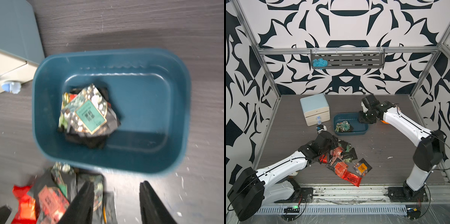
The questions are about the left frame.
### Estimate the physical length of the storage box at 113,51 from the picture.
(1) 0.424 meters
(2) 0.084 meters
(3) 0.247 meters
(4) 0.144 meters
3

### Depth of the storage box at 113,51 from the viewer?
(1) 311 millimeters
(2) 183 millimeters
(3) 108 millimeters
2

